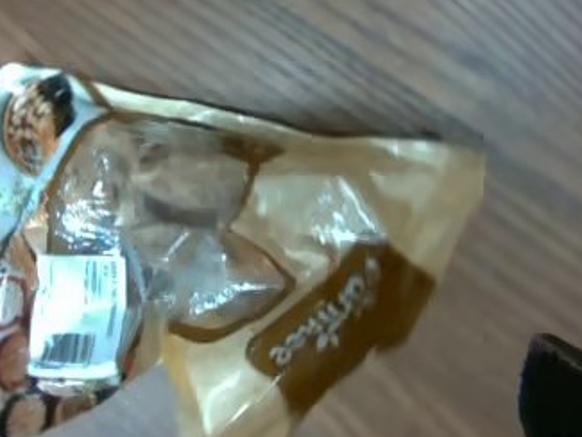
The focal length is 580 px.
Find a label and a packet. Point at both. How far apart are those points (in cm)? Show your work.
Label: at (351, 317), depth: about 22.5 cm
Packet: at (221, 244), depth: about 23.7 cm
Difference across the image: about 5.8 cm
Depth difference = 23.7 - 22.5 = 1.2 cm
Distance = sqrt(difference across the image^2 + depth difference^2) = sqrt(5.8^2 + 1.2^2) = 5.9 cm
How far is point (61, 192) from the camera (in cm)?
24.7
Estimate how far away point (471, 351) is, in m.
0.247
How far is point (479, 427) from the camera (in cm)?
25.2
